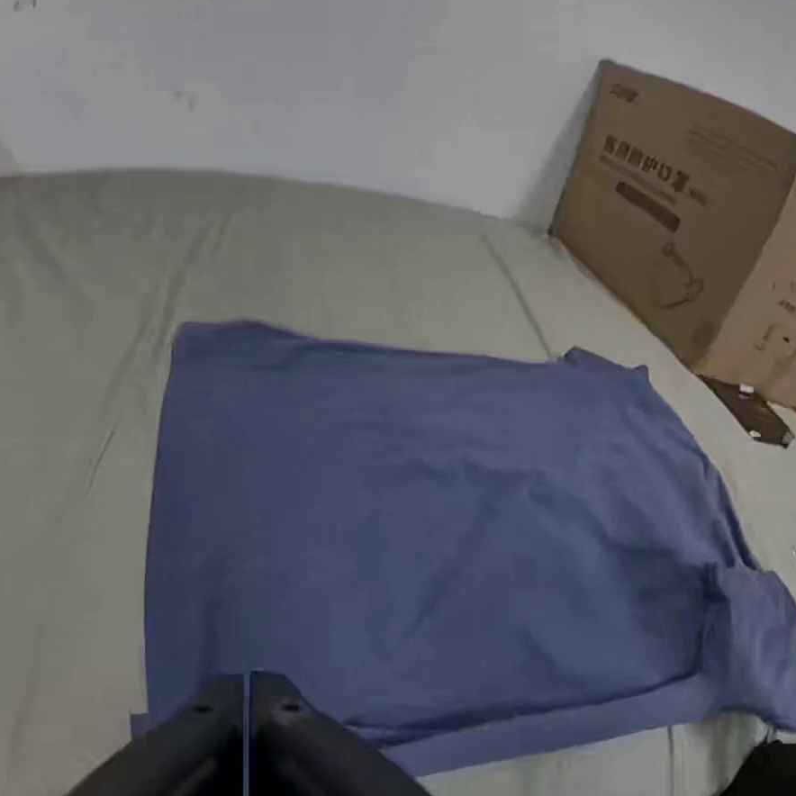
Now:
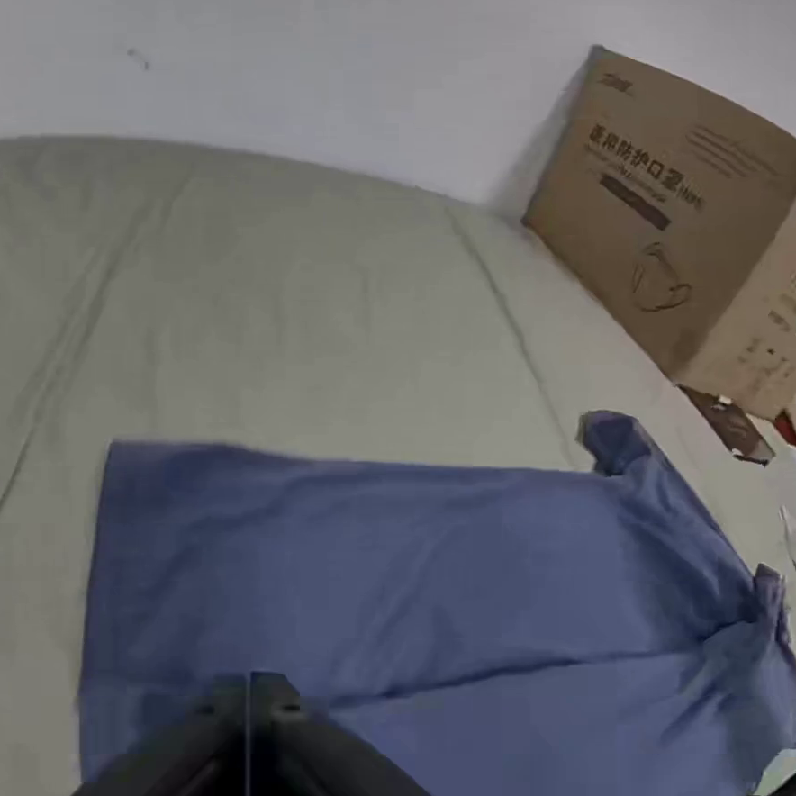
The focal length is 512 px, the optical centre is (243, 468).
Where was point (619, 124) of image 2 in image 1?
[628, 133]
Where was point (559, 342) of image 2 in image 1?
[579, 337]
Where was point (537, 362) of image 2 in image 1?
[557, 354]
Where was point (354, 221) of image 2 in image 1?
[388, 237]
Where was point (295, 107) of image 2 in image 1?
[330, 136]
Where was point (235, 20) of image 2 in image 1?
[271, 57]
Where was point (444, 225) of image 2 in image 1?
[472, 238]
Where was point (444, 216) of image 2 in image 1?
[472, 230]
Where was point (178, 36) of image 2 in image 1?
[220, 74]
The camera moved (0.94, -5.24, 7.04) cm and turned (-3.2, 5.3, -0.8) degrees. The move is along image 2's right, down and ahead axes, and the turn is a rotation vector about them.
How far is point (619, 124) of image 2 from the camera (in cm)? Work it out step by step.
Same point in image 1: (628, 133)
Lens distortion: too large to triangulate
Estimated depth ≈ 69.9 cm
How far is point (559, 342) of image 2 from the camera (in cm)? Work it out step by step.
Same point in image 1: (579, 337)
Lens distortion: too large to triangulate
Estimated depth ≈ 61.1 cm
